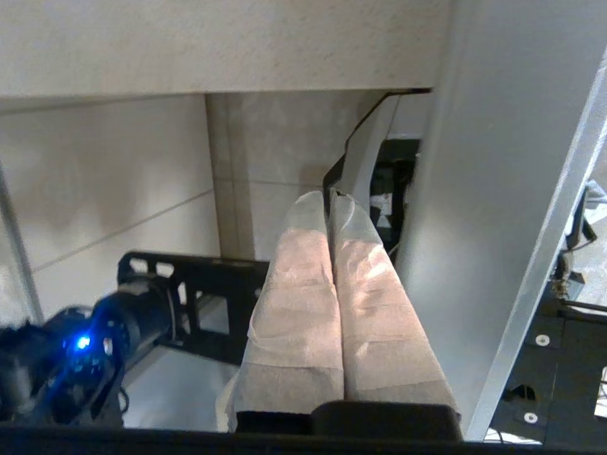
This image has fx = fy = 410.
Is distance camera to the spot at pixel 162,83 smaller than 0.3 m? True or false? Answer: false
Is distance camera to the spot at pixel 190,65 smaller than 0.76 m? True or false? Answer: true
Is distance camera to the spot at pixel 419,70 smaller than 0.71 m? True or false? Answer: true
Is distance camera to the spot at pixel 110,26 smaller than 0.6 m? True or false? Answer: true
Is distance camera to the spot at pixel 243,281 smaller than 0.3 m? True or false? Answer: false
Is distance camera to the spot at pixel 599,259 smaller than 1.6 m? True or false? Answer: true
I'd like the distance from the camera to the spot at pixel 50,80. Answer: about 0.506 m
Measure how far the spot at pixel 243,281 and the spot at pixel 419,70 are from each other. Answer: about 0.265 m
